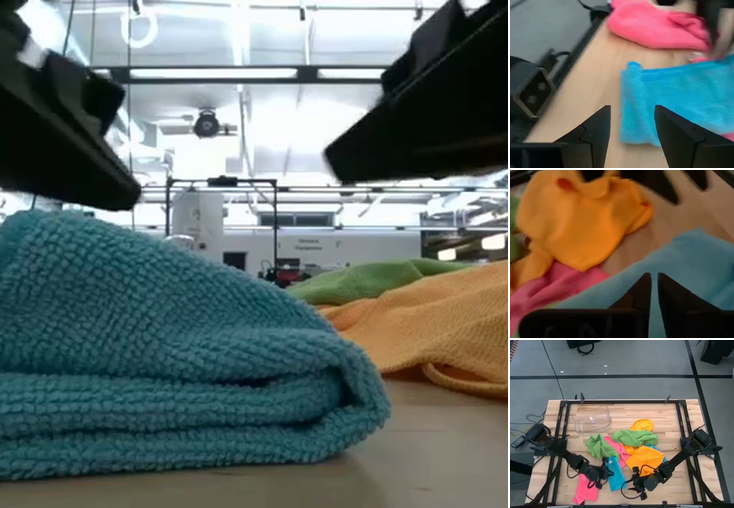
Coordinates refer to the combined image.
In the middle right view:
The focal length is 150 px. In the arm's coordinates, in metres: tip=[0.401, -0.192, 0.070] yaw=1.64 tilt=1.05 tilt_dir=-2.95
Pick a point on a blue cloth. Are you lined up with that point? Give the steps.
Blue cloth: at (702, 268)
Going straight down, the gripper lands at: (666, 312)
Offset right in the image ≈ 0.045 m
Offset up in the image ≈ 0.038 m
Image right, in the arm's axes = (cos(yaw), sin(yaw)) = (cos(1.64), sin(1.64)) = (-0.069, 0.998)
Image up, in the arm's axes = (-sin(yaw), cos(yaw)) = (-0.998, -0.069)
Move = offset right × image right + offset up × image up = 0.045 × (-0.069, 0.998) + 0.038 × (-0.998, -0.069) = (-0.041, 0.042) m
Goal = tip + move = (0.401, -0.192) + (-0.041, 0.042) = (0.360, -0.150) m
Length of the move = √((-0.041)² + 0.042²) = 0.059 m
Lined up (within 0.02 m)? 0.059 ≥ 0.02, so no
